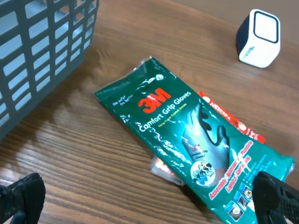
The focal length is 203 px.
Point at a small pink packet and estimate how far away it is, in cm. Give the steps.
Position in the image: (163, 169)
Endpoints: (151, 162), (179, 186)
Size in pixels = √((179 − 151)² + (186 − 162)²) = 37 px
True size ≈ 5.3 cm
Depth = focal length × true size / size in pixels = 203 × 5.3 / 37 = 29.1 cm
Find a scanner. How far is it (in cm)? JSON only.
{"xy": [259, 38], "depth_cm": 48.0}
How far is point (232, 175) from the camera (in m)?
0.267
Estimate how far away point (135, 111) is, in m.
0.317
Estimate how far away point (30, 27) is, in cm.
18.5
